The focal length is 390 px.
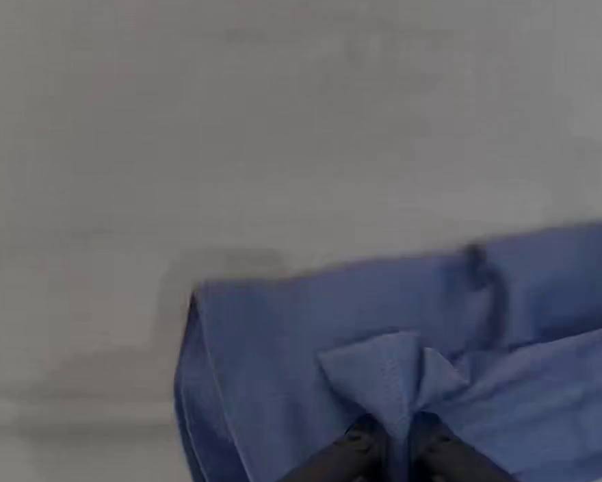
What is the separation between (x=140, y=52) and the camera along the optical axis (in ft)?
0.669

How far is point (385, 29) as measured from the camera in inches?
8.66

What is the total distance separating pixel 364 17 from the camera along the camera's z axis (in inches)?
8.77

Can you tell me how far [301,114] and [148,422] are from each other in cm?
15.6

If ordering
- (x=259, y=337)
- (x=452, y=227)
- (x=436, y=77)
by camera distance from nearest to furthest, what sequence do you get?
(x=259, y=337) < (x=452, y=227) < (x=436, y=77)

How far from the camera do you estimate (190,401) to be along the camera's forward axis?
0.142 metres

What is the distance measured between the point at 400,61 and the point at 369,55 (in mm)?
19

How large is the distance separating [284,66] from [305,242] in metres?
0.104

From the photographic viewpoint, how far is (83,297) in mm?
155

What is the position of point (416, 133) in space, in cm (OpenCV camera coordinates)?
(5.9, -5.7, 19.1)

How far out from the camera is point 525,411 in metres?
0.138

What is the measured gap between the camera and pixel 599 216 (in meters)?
0.180

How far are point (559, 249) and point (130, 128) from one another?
22.1 centimetres

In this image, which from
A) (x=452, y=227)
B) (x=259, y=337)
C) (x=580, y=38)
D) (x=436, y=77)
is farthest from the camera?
(x=580, y=38)

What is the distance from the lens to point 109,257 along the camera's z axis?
0.162 m

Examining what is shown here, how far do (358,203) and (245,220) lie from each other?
0.166ft

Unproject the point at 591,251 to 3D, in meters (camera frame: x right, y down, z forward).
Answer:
(0.144, 0.005, 0.157)

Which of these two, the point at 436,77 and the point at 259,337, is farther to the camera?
the point at 436,77

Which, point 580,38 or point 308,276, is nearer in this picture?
point 308,276

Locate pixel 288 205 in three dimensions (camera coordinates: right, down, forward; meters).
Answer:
(-0.006, -0.016, 0.173)

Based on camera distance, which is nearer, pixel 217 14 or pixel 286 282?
pixel 286 282

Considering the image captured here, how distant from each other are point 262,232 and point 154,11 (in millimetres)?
172

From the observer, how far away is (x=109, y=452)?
5.43 inches
